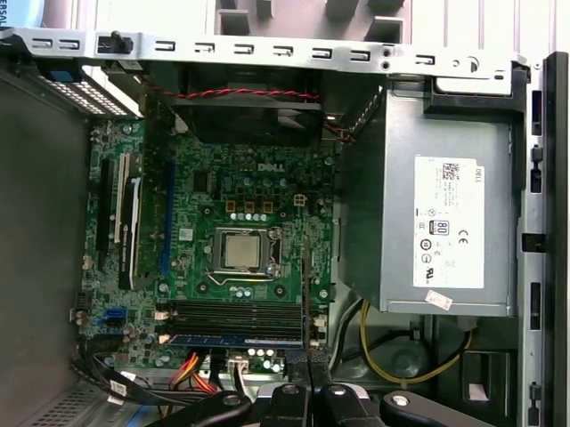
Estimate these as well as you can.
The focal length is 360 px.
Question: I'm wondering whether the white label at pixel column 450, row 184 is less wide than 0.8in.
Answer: no

